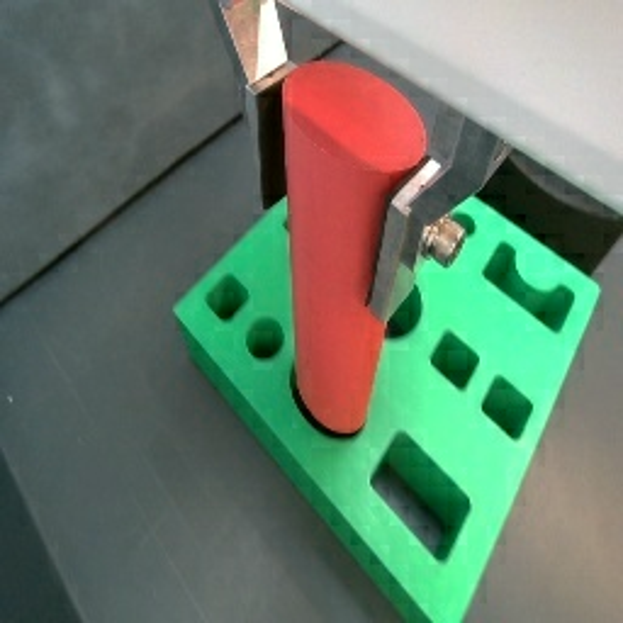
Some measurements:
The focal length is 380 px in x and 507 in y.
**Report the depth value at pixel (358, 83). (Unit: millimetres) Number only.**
133

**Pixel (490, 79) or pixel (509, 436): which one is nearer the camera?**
pixel (490, 79)

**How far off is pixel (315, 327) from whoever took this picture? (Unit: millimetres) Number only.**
169

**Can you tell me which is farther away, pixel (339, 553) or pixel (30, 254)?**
pixel (30, 254)

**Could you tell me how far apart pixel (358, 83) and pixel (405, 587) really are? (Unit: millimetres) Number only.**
186

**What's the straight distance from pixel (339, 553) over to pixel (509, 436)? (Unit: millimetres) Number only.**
130

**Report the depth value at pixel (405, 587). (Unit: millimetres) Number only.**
200

